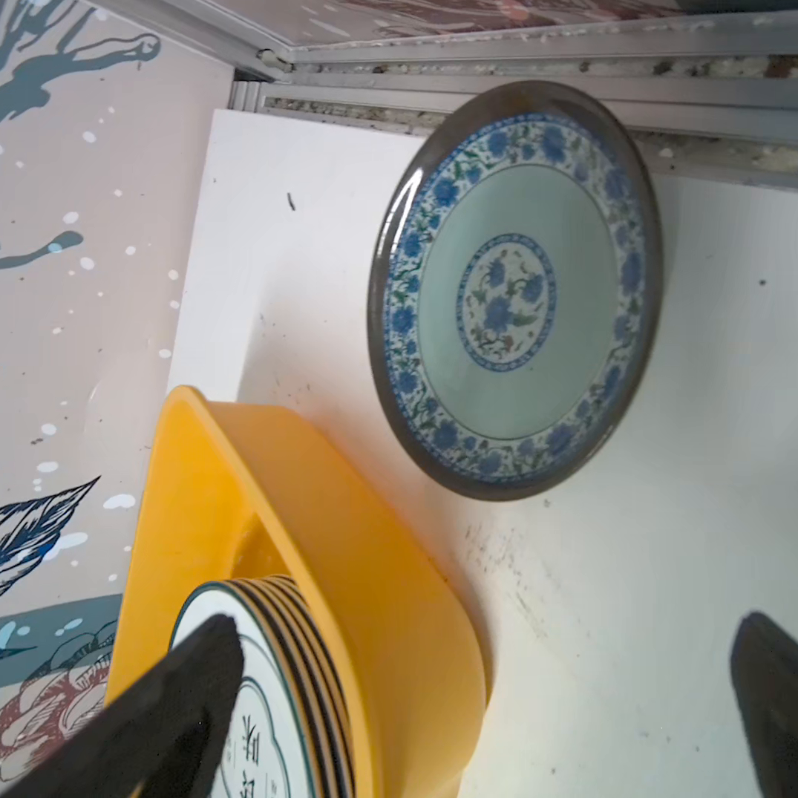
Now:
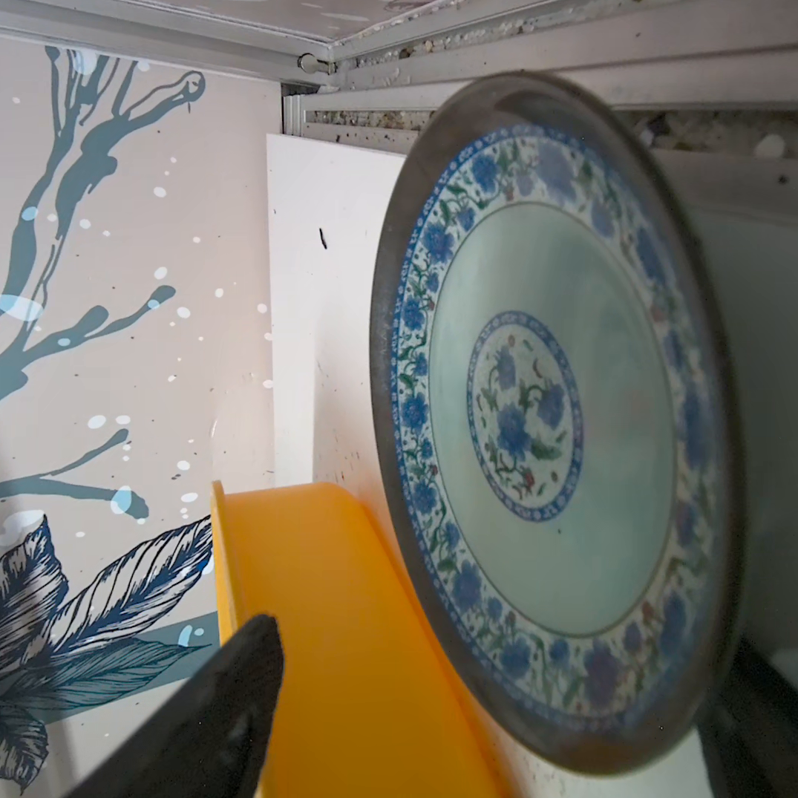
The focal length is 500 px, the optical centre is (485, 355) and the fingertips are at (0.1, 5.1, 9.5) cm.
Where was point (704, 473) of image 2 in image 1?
[636, 292]
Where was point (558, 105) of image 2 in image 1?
[572, 100]
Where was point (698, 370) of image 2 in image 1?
[637, 238]
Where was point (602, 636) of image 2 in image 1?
[560, 421]
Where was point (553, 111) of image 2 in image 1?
[566, 104]
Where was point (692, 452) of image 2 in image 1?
[627, 286]
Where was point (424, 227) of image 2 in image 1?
[437, 180]
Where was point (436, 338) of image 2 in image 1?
[431, 262]
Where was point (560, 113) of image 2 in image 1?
[572, 106]
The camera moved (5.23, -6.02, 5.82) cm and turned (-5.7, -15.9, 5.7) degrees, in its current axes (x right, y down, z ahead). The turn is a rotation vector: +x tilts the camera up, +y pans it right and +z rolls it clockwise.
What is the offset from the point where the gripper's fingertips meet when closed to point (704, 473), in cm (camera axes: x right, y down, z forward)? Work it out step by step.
Same point in image 1: (636, 292)
Lens distortion: small
With the camera's turn undone = (636, 292) rotated by (5.7, 15.9, -5.7) degrees = (800, 203)
Shift in y = 203 - 473 = -270 px
Pixels from centre = 203 - 355 = -152 px
Depth = (focal length * move down - pixels from centre * move ahead) / shift = (500 * (-6.02) - (-152) * 5.82) / (-270) = (-3010 - (-884.64)) / (-270) = -2125.36 / (-270) = 7.9 cm
Right of the camera: about 3.4 cm
Down from the camera: about 1.7 cm
From the fingertips = (right, down, depth) - fingertips = (3.4, 1.7, 7.9) - (0.1, 5.1, 9.5) = (3.3, -3.4, -1.6) cm
Is that point where the fingertips would close? no
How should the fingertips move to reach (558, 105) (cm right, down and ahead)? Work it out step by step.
Same point in image 1: (572, 100)
Lens distortion: small
With the camera's turn undone = (572, 100) rotated by (5.7, 15.9, -5.7) degrees = (703, -10)
Shift in x = 703 - 558 = 145 px
Pixels from centre = 703 - 485 = 218 px
Depth = (focal length * move right - pixels from centre * move ahead) / shift = (500 * 5.23 - 218 * 5.82) / 145 = (2615 - 1268.76) / 145 = 1346.24 / 145 = 9.3 cm
Right of the camera: about 1.4 cm
Down from the camera: about -4.3 cm
From the fingertips = (right, down, depth) - fingertips = (1.4, -4.3, 9.3) - (0.1, 5.1, 9.5) = (1.3, -9.4, -0.2) cm
Is that point where the fingertips would close? no
